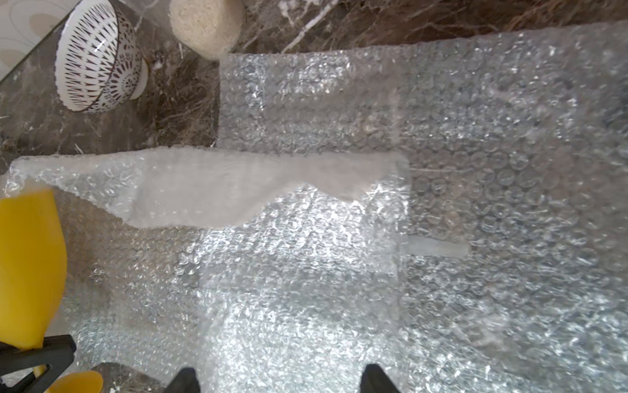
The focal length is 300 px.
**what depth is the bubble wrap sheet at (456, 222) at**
208 mm.

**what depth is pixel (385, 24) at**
238 mm.

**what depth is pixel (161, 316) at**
300 mm.

